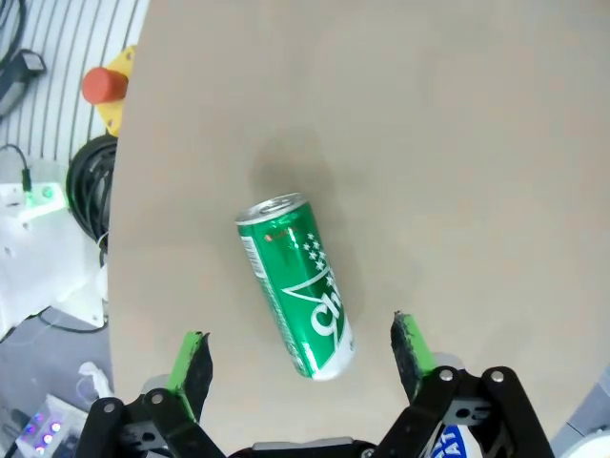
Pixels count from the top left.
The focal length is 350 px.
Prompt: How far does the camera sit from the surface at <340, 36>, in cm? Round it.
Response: Looks like 21 centimeters.

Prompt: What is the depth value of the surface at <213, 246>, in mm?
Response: Roughly 292 millimeters from the viewpoint.

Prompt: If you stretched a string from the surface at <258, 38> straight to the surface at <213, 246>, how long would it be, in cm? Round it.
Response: It comes to 17 centimeters.

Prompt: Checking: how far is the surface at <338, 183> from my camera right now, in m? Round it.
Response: Estimated at 0.25 meters.

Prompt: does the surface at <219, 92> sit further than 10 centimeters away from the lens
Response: yep

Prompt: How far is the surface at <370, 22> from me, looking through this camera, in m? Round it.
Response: About 0.20 meters from the camera.

